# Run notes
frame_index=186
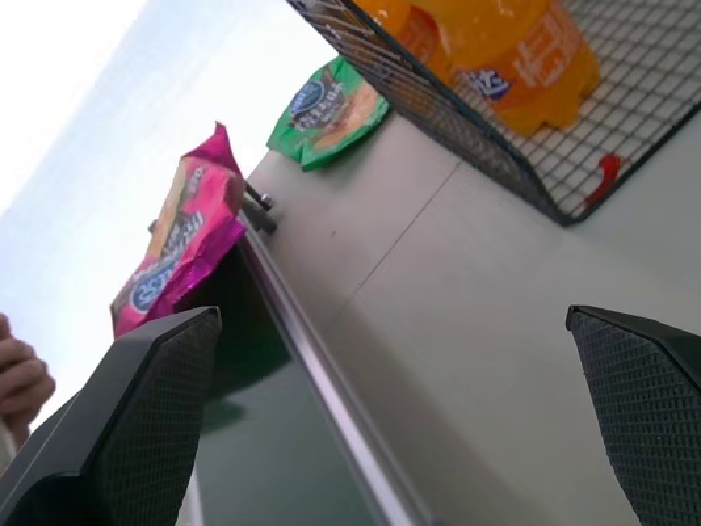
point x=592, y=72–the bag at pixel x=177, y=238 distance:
292 mm.
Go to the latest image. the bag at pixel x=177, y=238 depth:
379 mm.
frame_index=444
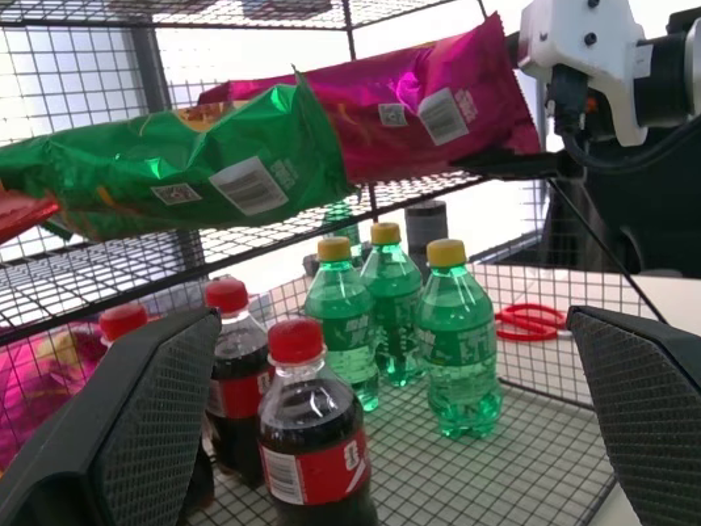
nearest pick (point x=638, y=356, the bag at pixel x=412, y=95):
Point x=638, y=356.
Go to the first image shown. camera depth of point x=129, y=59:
771 mm.
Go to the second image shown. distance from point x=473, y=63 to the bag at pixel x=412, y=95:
32 mm.
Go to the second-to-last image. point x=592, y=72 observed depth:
290 mm.
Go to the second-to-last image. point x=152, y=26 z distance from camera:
757 mm.
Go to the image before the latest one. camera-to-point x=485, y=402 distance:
244 mm.
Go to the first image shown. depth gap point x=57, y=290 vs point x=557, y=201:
608 mm.
